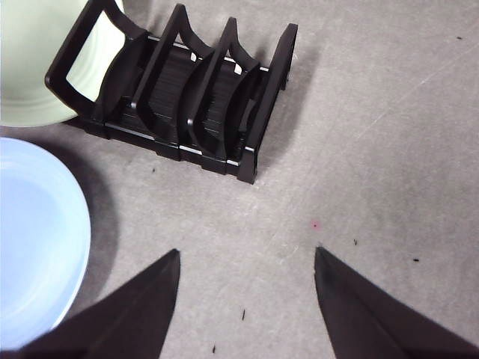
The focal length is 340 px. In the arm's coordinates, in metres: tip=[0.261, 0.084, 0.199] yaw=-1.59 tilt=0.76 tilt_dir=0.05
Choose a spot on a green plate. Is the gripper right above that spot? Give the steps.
Green plate: at (29, 53)
Where the gripper would land: (257, 291)
Offset right in the picture ≈ -0.215 m
Offset up in the picture ≈ 0.212 m
Picture right, in the arm's axes = (cos(yaw), sin(yaw)) = (cos(-1.59), sin(-1.59)) = (-0.019, -1.000)
Picture up, in the arm's axes = (-sin(yaw), cos(yaw)) = (1.000, -0.019)
Move = offset right * picture right + offset up * picture up = -0.215 * (-0.019, -1.000) + 0.212 * (1.000, -0.019) = (0.216, 0.211) m
Target = tip + move = (0.261, 0.084) + (0.216, 0.211) = (0.477, 0.295) m
Length of the move = sqrt(0.216^2 + 0.211^2) = 0.302 m
Lined up (within 0.02 m)? 0.302 >= 0.02, so no
